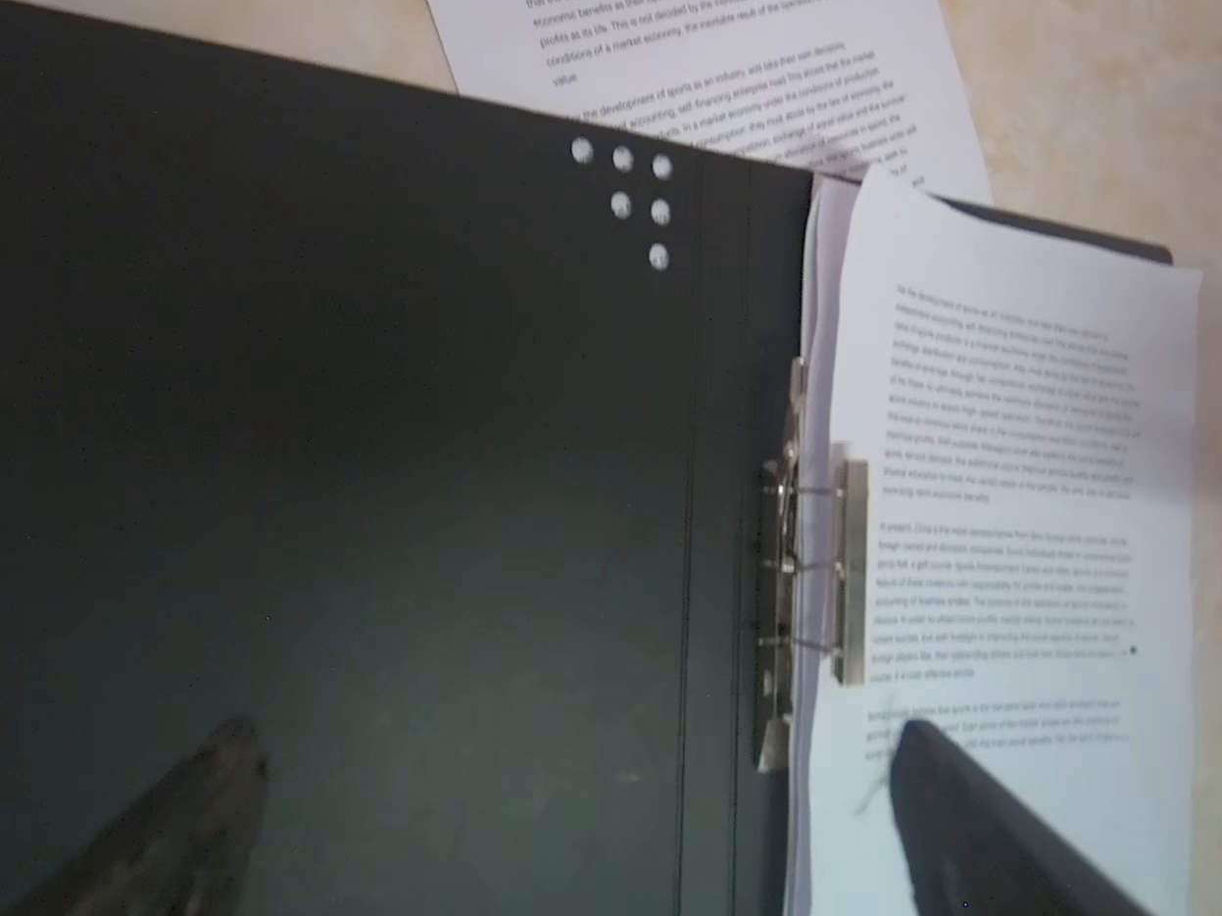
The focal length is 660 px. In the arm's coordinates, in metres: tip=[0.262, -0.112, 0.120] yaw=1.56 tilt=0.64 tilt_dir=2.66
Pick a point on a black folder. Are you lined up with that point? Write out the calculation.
Black folder: pixel (298, 401)
Going straight down, the gripper lands at: (448, 600)
Offset right in the image ≈ -0.044 m
Offset up in the image ≈ 0.055 m
Image right, in the arm's axes = (cos(yaw), sin(yaw)) = (cos(1.56), sin(1.56)) = (0.011, 1.000)
Image up, in the arm's axes = (-sin(yaw), cos(yaw)) = (-1.000, 0.011)
Move = offset right × image right + offset up × image up = -0.044 × (0.011, 1.000) + 0.055 × (-1.000, 0.011) = (-0.055, -0.043) m
Target = tip + move = (0.262, -0.112) + (-0.055, -0.043) = (0.207, -0.155) m
Length of the move = √((-0.055)² + (-0.043)²) = 0.070 m
Lined up (within 0.02 m)? 0.070 ≥ 0.02, so no
